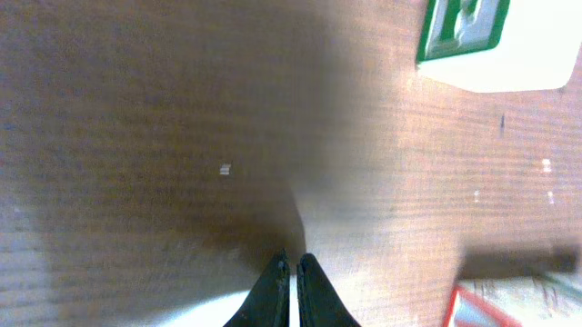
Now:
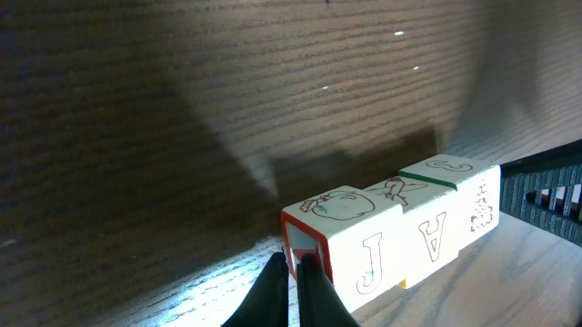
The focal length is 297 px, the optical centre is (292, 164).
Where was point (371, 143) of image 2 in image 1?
[494, 248]
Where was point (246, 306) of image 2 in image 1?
on the gripper
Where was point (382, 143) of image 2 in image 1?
[502, 250]
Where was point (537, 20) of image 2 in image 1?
out of view
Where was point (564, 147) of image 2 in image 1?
out of view
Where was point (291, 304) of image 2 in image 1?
out of view
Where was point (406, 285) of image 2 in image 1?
out of view
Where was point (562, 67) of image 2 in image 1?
out of view
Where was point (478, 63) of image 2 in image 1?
out of view
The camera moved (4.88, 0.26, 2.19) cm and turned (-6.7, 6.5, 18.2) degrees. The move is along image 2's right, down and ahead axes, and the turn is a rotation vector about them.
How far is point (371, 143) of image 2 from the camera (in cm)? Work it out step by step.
Same point in image 1: (494, 248)
Lens distortion: small
Without the rotation = (494, 248) rotated by (6.7, -6.5, -18.2) degrees = (455, 151)
Parallax in x = 455 - 371 = 84 px
Pixels from centre = 455 - 292 = 163 px
Depth = (focal length * move right - pixels from centre * move ahead) / parallax = (297 * 4.88 - 163 * 2.19) / 84 = (1449.36 - 356.97) / 84 = 1092.39 / 84 = 13.0 cm
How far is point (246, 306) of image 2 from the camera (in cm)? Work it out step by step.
Same point in image 1: it moves with the camera, so can't triangulate
Estimated depth ≈ 6.1 cm
